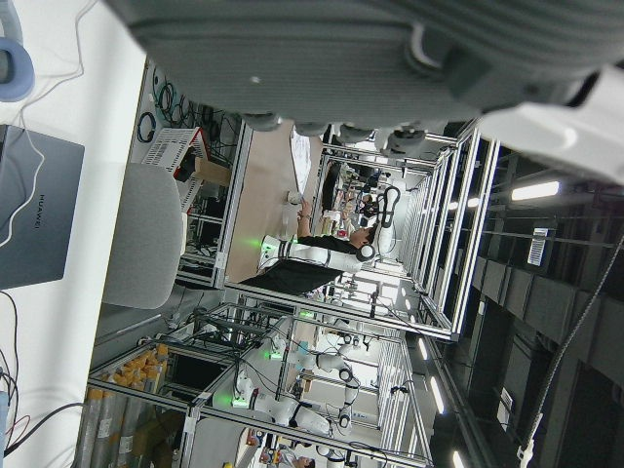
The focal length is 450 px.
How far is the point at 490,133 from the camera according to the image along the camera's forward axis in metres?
0.113

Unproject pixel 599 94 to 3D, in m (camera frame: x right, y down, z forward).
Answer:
(0.062, -0.030, 0.097)

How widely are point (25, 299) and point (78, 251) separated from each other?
0.464 feet

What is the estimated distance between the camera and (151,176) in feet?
3.867

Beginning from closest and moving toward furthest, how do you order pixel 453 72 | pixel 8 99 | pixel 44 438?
1. pixel 453 72
2. pixel 8 99
3. pixel 44 438

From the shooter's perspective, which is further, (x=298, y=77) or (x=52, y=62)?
(x=52, y=62)

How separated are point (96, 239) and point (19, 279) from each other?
17.5 centimetres

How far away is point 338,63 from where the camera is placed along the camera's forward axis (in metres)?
0.097

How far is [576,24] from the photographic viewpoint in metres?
0.074

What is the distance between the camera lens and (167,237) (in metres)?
1.192

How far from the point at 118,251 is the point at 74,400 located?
1.222 ft

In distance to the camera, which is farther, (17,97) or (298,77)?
(17,97)

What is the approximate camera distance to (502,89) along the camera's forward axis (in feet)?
0.295

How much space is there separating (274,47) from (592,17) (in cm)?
5.8

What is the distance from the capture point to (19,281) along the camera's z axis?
0.909 metres

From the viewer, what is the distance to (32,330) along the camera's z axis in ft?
3.129

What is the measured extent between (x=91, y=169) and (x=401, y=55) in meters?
1.042

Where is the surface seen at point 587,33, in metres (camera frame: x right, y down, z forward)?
(0.045, -0.033, 0.075)

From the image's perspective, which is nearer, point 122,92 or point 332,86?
point 332,86

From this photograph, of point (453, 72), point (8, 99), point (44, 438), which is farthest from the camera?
point (44, 438)

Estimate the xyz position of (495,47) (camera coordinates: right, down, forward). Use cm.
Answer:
(3.2, -3.3, 8.0)

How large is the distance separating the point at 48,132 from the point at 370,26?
1000mm

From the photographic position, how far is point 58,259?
96.5cm
